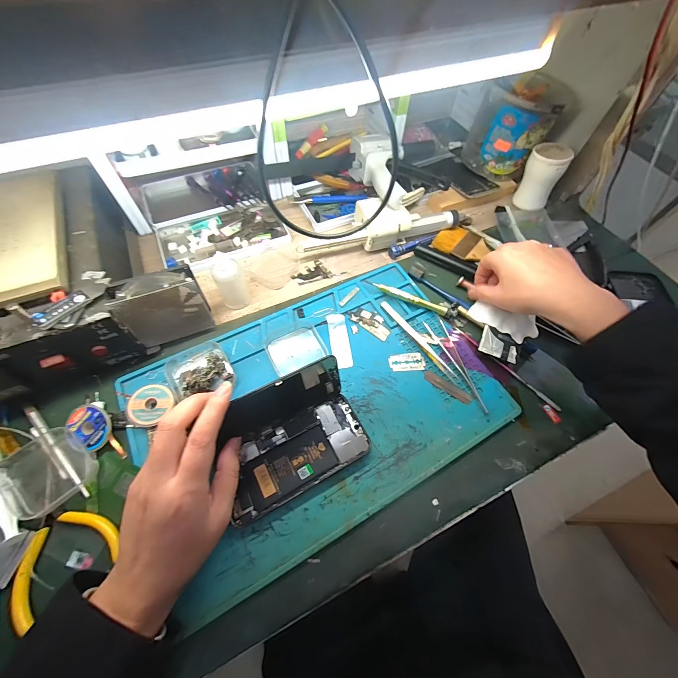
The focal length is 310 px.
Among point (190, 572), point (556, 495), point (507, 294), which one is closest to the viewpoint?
point (190, 572)

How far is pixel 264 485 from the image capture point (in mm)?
286

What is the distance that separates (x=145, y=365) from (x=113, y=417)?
0.071 m

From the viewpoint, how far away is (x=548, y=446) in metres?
0.321

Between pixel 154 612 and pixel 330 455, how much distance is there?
168mm

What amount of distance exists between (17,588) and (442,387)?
41.3 cm

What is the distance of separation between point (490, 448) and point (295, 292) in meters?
0.294

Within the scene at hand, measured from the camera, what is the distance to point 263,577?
0.258 metres

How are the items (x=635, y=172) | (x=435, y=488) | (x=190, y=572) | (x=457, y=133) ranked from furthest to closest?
(x=635, y=172), (x=457, y=133), (x=435, y=488), (x=190, y=572)

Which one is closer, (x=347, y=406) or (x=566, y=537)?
(x=347, y=406)

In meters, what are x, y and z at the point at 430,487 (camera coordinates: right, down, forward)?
(0.088, 0.144, 0.298)

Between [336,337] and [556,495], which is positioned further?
[556,495]

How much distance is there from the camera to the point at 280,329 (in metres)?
0.376

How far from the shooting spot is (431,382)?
351 millimetres

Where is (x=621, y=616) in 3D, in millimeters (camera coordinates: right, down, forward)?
(765, 750, 835)

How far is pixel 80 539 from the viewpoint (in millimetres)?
270

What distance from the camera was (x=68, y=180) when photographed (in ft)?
1.175

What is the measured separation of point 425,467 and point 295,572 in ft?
0.489

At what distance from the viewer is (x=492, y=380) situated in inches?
13.99

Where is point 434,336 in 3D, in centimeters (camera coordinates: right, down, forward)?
(11.8, -0.3, 37.9)

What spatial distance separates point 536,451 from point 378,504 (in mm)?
173

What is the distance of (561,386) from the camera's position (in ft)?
1.152

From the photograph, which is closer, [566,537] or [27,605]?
[27,605]
